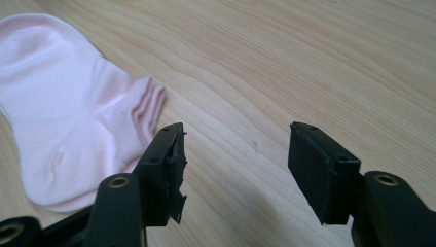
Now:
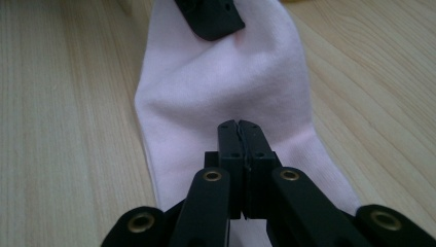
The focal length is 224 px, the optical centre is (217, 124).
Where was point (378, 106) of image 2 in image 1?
[137, 21]
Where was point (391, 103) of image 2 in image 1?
[145, 18]
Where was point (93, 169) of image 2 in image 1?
out of view
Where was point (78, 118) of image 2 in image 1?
out of view
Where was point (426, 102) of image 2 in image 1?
[167, 12]
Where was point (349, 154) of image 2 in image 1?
[114, 45]
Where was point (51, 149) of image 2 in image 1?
out of view
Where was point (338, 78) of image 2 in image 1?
[115, 16]
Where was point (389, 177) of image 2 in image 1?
[136, 47]
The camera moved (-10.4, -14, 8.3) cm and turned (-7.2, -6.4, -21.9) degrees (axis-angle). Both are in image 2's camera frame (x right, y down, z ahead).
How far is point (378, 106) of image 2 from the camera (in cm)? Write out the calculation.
Match in image 1: (137, 21)
Lens distortion: small
Without the rotation = (137, 21) rotated by (7.2, 6.4, 21.9) degrees = (210, -31)
Disparity in x = 210 − 378 = -168 px
Pixels from centre = 210 − 217 = -7 px
Depth = (focal length × move right − pixels from centre × move ahead) ÷ disparity = (224 × (-10.4) − (-7) × 8.3) ÷ (-168) = (-2329.6 − (-58.1)) ÷ (-168) = -2271.5 ÷ (-168) = 13.5 cm
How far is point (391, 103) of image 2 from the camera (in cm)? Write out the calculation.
Match in image 1: (145, 18)
Lens distortion: small
Without the rotation = (145, 18) rotated by (7.2, 6.4, 21.9) degrees = (219, -32)
Disparity in x = 219 − 391 = -172 px
Pixels from centre = 219 − 217 = 2 px
Depth = (focal length × move right − pixels from centre × move ahead) ÷ disparity = (224 × (-10.4) − 2 × 8.3) ÷ (-172) = (-2329.6 − 16.6) ÷ (-172) = -2346.2 ÷ (-172) = 13.6 cm
